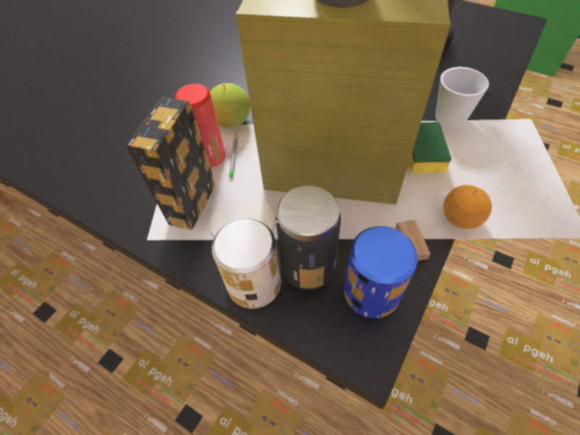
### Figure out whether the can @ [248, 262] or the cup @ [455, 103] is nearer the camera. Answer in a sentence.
Comparing the cup @ [455, 103] and the can @ [248, 262], the smaller distance from the camera belongs to the can.

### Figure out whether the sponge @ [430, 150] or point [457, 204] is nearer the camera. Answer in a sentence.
Comparing point [457, 204] and the sponge @ [430, 150], the smaller distance from the camera belongs to point [457, 204].

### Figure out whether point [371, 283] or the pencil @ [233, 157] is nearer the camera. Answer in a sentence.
Comparing the pencil @ [233, 157] and point [371, 283], the smaller distance from the camera belongs to point [371, 283].

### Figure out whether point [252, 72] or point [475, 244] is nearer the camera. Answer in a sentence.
Comparing point [475, 244] and point [252, 72], the smaller distance from the camera belongs to point [252, 72].

